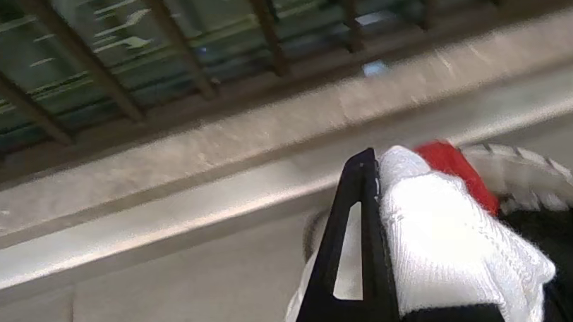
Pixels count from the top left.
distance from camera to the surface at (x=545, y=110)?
0.887 m

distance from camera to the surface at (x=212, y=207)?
0.947 m

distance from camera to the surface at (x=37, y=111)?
0.750 m

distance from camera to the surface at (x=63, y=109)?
0.796 m

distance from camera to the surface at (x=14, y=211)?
0.848 m

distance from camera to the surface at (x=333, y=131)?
0.776 m

